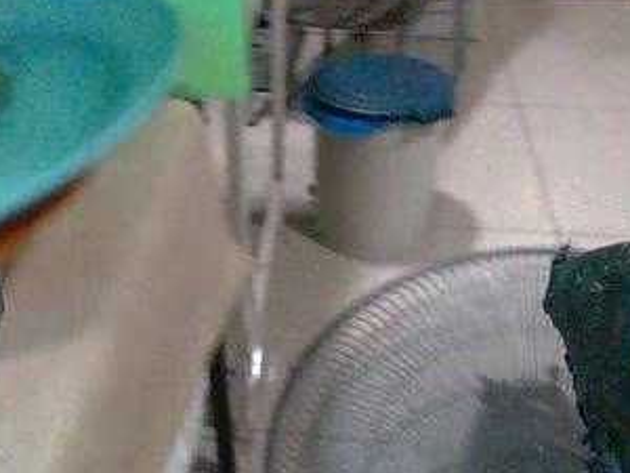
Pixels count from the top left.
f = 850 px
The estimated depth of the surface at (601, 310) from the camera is 9 centimeters.
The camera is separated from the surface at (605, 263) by 9 centimeters.
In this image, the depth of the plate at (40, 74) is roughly 34 centimeters.
